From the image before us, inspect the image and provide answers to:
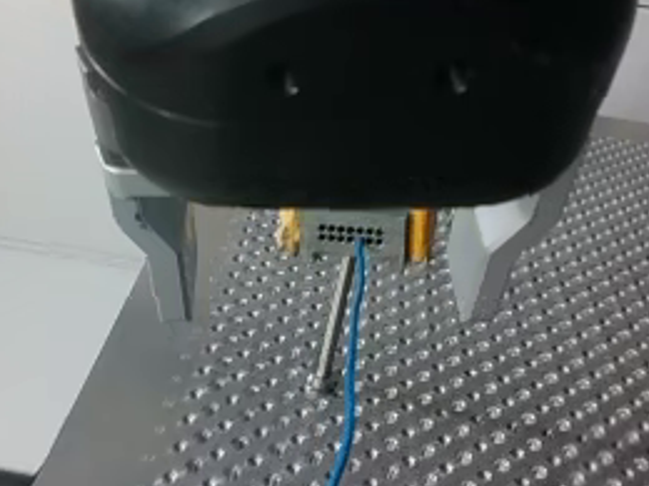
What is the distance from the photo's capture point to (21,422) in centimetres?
126.0

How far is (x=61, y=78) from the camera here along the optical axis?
55.41 inches

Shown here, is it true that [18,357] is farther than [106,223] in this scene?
No

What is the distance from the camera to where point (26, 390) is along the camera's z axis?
1.32 metres

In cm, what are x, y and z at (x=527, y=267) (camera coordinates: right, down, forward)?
(15.4, 1.9, 59.0)

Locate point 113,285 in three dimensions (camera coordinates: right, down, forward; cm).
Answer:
(-45.2, 9.1, 159.5)

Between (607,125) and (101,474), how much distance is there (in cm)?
69.6

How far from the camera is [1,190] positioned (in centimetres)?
154.8

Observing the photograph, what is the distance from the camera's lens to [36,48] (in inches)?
54.26

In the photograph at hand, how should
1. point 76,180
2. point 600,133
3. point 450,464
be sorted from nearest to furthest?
point 450,464 < point 600,133 < point 76,180

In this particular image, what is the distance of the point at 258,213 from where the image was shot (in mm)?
596

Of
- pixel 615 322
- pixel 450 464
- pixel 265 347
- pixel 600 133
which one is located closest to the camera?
pixel 450 464

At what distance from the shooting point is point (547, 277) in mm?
583

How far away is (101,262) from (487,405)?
1319 millimetres

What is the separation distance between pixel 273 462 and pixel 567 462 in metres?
0.16

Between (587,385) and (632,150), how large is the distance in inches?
15.99

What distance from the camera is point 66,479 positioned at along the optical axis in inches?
14.12

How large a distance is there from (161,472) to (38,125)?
4.066 ft

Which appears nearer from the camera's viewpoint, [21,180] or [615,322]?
[615,322]

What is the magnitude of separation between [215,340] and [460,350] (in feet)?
0.52

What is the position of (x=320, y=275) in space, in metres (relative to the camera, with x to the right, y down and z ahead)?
(-0.003, 0.023, 0.542)

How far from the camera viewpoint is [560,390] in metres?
0.48

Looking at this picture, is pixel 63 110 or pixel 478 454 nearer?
pixel 478 454
